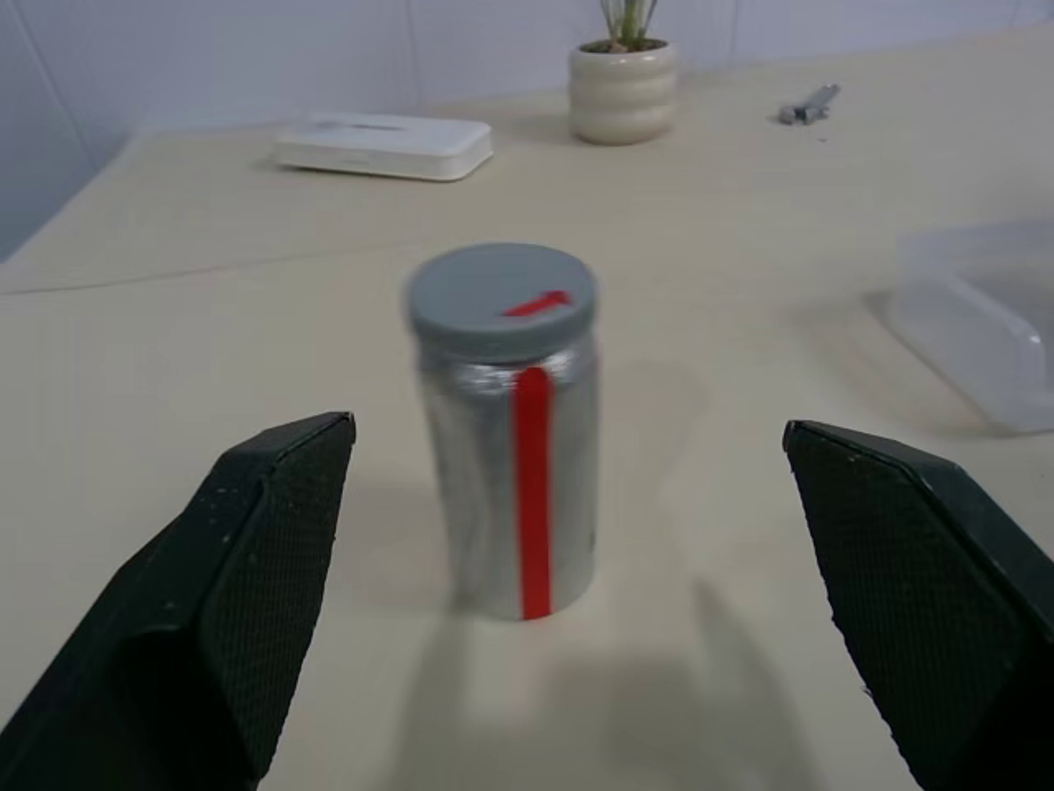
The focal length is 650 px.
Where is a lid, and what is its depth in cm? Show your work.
Location: (485, 304)
Endpoints: (407, 303), (595, 303)
Span in pixels = 595 − 407 = 188 px
Physical span ≈ 3.9 cm
Depth = focal length × physical span ÷ span in pixels = 650 × 3.9 ÷ 188 = 13.5 cm
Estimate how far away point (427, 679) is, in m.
0.17
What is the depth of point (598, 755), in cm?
15.0
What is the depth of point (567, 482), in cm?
15.6
